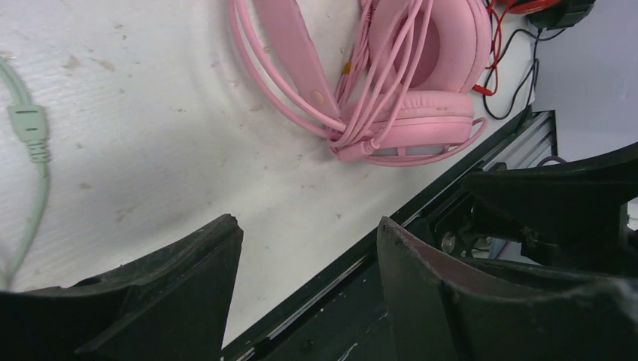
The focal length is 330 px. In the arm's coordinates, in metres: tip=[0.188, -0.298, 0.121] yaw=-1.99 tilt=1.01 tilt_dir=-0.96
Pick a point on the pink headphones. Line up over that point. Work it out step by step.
Pink headphones: at (411, 114)
Spot straight below the gripper: (216, 199)
Gap right in the picture ≈ 0.102 m
Gap up in the picture ≈ 0.060 m
Picture right, in the arm's axes = (cos(yaw), sin(yaw)) = (cos(-1.99), sin(-1.99)) = (-0.407, -0.913)
Picture up, in the arm's axes = (-sin(yaw), cos(yaw)) = (0.913, -0.407)
Move = gap right * picture right + gap up * picture up = 0.102 * (-0.407, -0.913) + 0.060 * (0.913, -0.407) = (0.013, -0.118) m
Goal = tip + move = (0.188, -0.298) + (0.013, -0.118) = (0.201, -0.416) m
Length of the move = sqrt(0.013^2 + (-0.118)^2) = 0.119 m
Lined up to begin with (within 0.02 m)? 0.119 >= 0.02, so no
